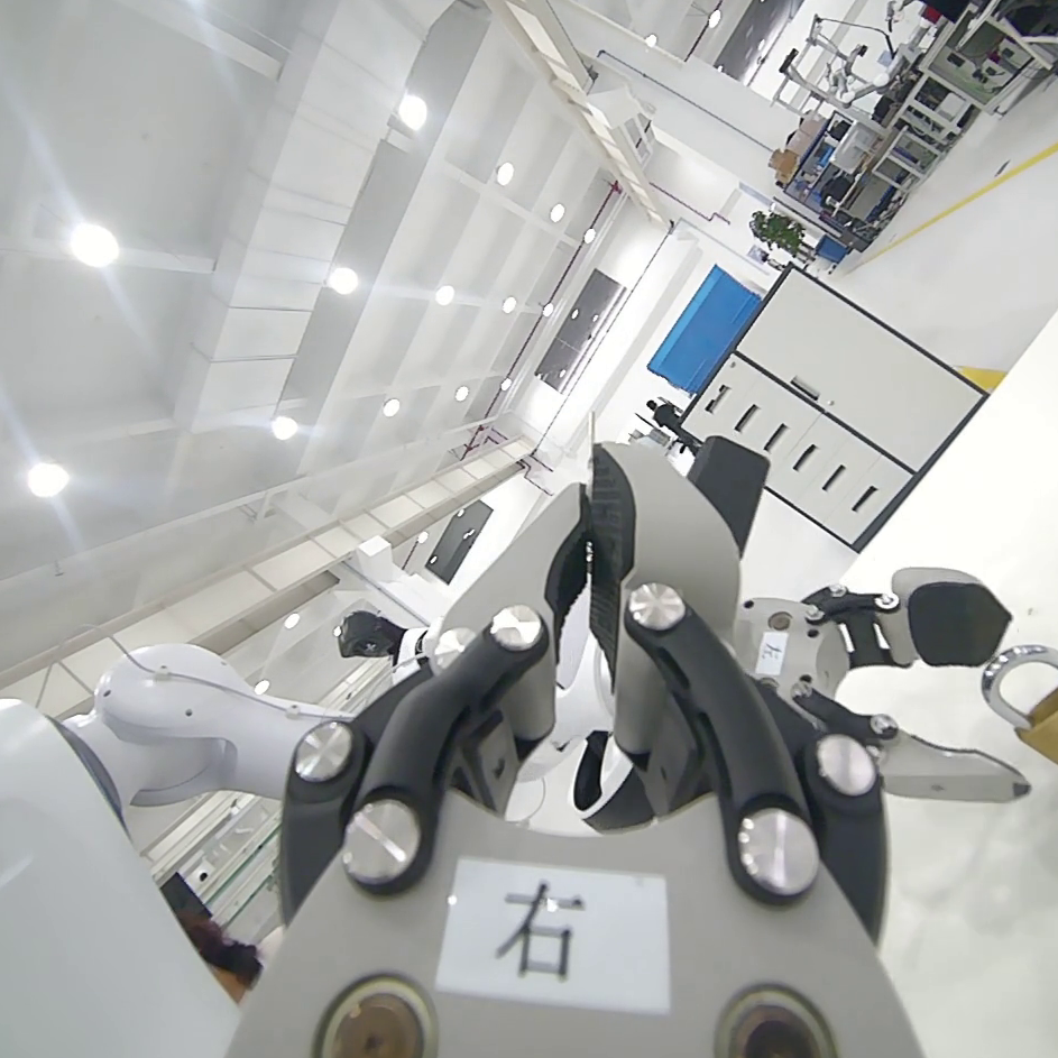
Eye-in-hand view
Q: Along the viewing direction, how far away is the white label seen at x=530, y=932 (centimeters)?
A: 5.9 cm
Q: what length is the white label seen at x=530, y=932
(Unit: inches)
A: 1.0 in
